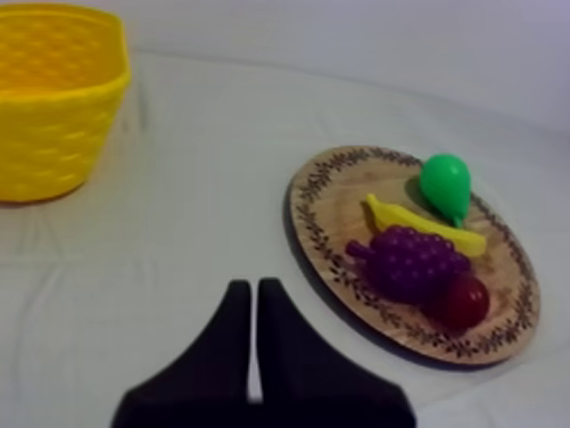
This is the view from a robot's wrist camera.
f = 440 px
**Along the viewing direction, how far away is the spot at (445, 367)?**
0.364 metres.

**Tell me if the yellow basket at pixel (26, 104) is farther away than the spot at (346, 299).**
No.

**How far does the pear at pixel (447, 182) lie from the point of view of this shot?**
0.516 metres.

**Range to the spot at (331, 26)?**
0.694 metres.

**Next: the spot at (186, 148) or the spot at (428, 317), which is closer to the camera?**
The spot at (428, 317).

